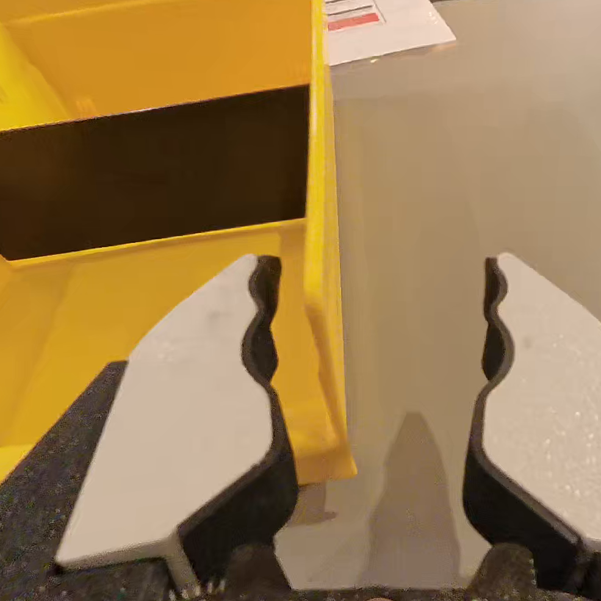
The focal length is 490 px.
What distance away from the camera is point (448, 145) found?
0.295 meters

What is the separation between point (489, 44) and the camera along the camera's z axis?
0.358 metres

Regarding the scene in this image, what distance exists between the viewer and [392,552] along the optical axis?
0.167 m

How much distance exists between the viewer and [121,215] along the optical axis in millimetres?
281

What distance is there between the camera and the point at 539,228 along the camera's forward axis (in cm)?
23.6

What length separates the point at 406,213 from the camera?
10.50 inches

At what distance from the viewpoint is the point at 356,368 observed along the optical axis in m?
0.216
